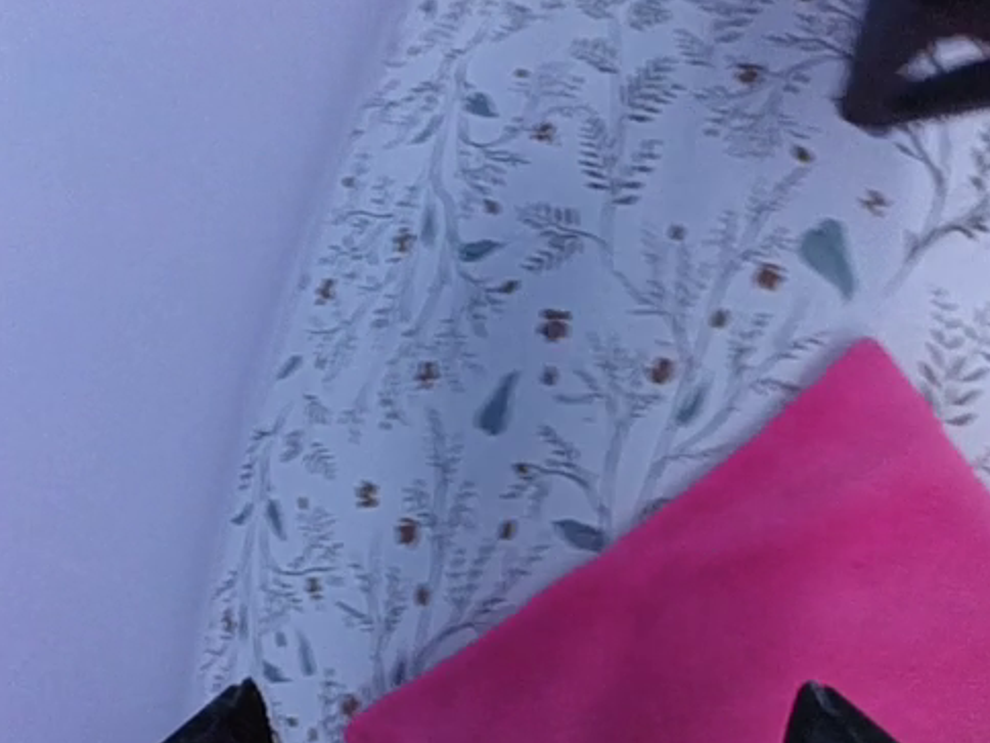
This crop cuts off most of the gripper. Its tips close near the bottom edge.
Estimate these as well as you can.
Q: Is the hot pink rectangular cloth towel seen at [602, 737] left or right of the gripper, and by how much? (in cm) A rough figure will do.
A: Probably 3 centimetres right.
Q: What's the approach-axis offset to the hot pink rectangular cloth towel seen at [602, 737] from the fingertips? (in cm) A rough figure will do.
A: It's 9 centimetres.
